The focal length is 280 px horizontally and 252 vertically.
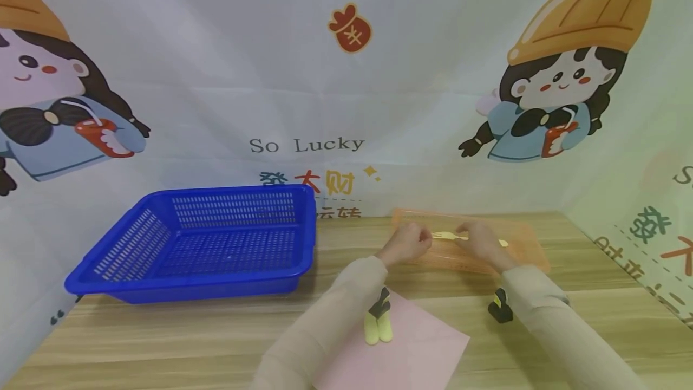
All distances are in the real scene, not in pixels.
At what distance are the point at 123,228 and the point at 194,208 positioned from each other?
13.4 centimetres

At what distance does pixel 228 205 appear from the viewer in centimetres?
62.1

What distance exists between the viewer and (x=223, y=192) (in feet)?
1.991

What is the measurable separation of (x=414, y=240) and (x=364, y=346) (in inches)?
7.52

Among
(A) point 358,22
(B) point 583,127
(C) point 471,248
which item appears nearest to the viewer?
(A) point 358,22

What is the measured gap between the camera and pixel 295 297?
1.620 feet

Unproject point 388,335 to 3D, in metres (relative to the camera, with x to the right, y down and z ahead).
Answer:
(0.051, 0.241, 0.426)

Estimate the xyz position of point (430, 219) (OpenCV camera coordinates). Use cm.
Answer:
(15.8, 6.0, 58.6)

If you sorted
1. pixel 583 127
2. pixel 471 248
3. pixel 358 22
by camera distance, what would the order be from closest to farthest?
pixel 358 22 → pixel 471 248 → pixel 583 127

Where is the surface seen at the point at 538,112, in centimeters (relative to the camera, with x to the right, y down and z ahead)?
(33.3, -16.5, 50.9)

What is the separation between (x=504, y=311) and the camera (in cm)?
40.4

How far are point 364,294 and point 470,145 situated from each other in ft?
1.200

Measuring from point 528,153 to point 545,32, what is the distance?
25.1 cm

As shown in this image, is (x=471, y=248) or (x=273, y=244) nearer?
(x=471, y=248)

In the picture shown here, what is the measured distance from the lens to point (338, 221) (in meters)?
0.672

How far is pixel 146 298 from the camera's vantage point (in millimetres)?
460

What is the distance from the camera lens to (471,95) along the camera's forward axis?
1.539 ft

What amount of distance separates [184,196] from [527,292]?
642 mm

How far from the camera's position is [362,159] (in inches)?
22.27

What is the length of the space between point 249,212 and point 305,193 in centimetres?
15.2

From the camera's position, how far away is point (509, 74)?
44.6 centimetres

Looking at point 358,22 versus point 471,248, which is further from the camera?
point 471,248

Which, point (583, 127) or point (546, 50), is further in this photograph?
point (583, 127)
